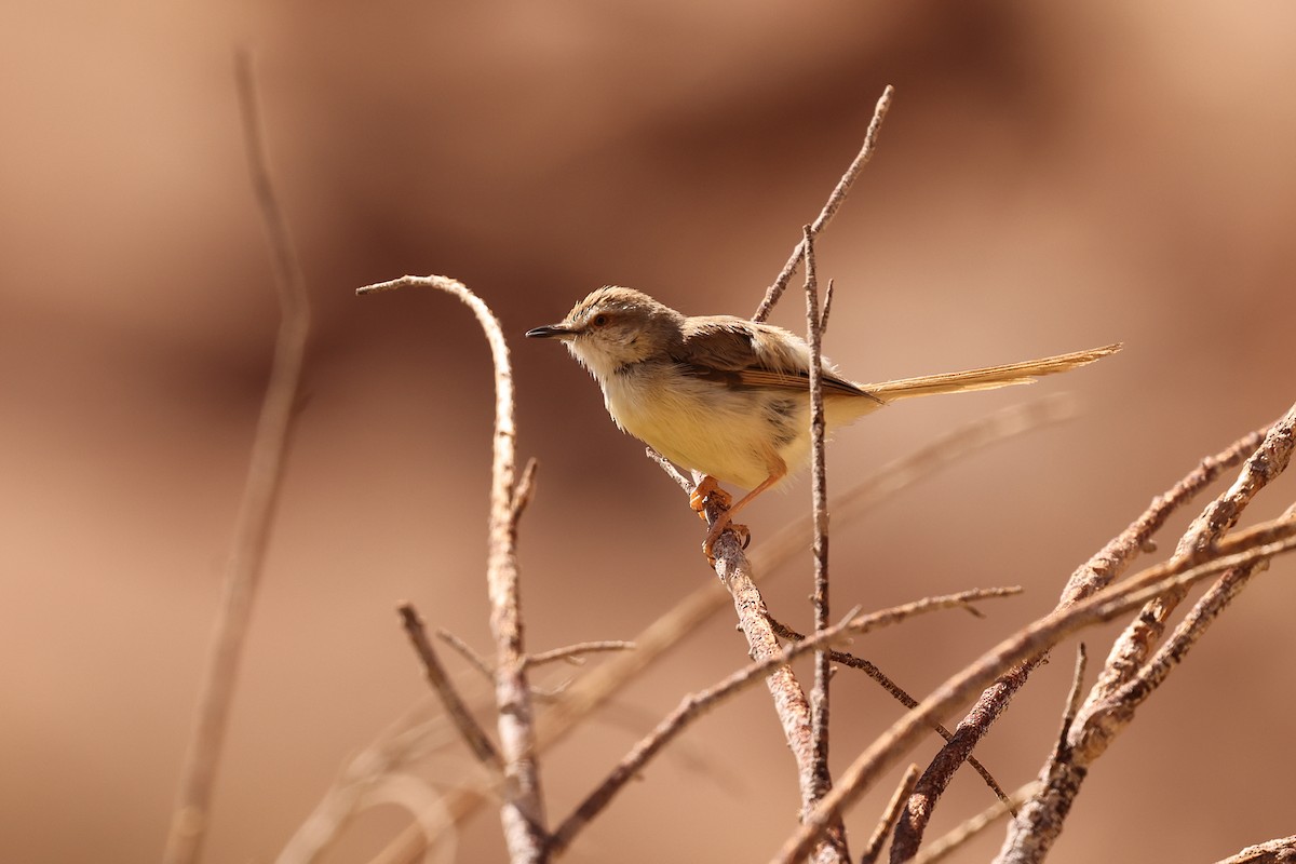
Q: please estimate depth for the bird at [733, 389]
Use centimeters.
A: The camera is 36.9 cm from the bird at [733, 389].
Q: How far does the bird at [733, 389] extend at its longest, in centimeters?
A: 12.3 cm or so.
